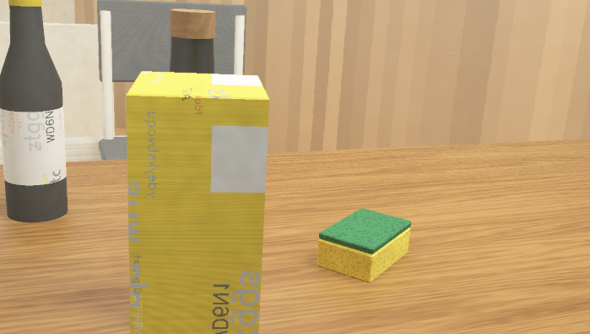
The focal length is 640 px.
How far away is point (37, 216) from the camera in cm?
65.5

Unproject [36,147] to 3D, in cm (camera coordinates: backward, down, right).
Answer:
(-63.5, -1.9, -25.6)

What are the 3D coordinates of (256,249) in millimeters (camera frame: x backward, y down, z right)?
(-324, 42, -20)

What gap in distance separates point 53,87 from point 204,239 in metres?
0.39

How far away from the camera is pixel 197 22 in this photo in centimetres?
41.9

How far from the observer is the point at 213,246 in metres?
0.32

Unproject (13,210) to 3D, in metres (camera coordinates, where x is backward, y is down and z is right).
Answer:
(-0.655, 0.044, -0.286)

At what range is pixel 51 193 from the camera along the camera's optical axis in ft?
2.16

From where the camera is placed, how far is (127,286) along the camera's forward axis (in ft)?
1.77

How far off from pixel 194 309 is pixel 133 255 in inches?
1.68

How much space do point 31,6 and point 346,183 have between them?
1.403ft

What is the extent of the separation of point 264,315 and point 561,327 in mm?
239

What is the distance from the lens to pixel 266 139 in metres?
0.31

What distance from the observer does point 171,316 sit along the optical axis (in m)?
0.33

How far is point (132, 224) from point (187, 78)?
0.08m

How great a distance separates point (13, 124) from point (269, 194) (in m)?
0.30

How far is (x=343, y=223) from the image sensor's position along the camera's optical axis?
0.61 m

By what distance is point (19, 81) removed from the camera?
616mm
